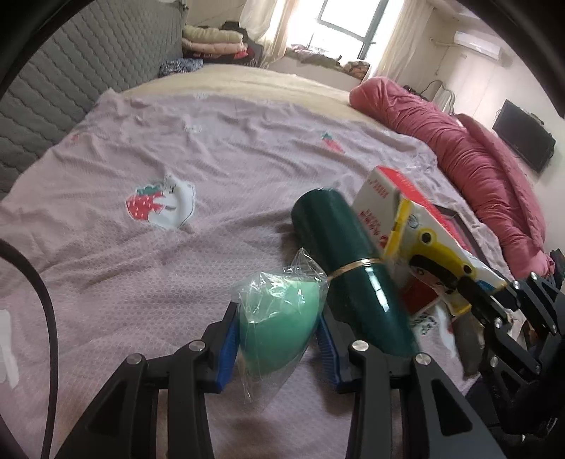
From where the camera stands, is the spot at pixel (198, 286) or the spot at pixel (126, 95) closer?
Answer: spot at pixel (198, 286)
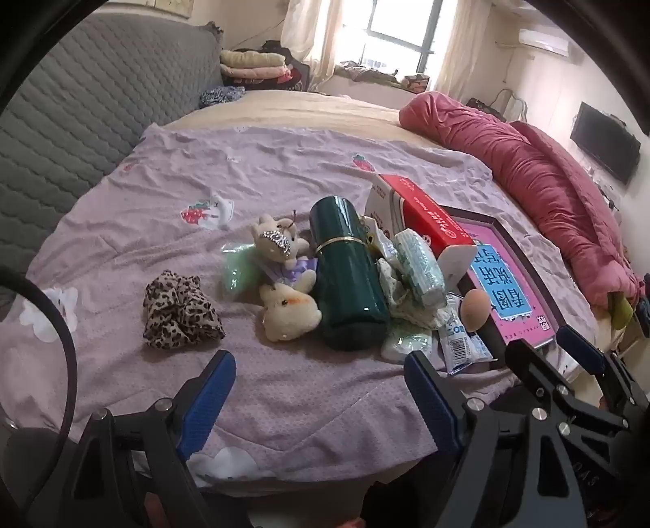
From where the camera stands, is the spot at pixel (391, 462) or the spot at pixel (444, 347) closer?
Answer: spot at pixel (391, 462)
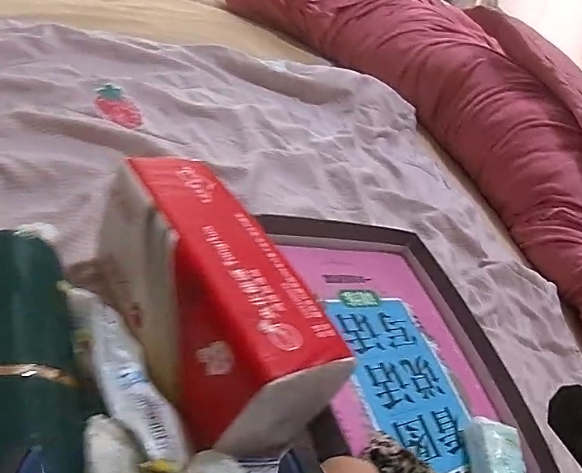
From where the camera stands, is the spot at pixel (308, 254) or the spot at pixel (296, 40) closer?
Answer: spot at pixel (308, 254)
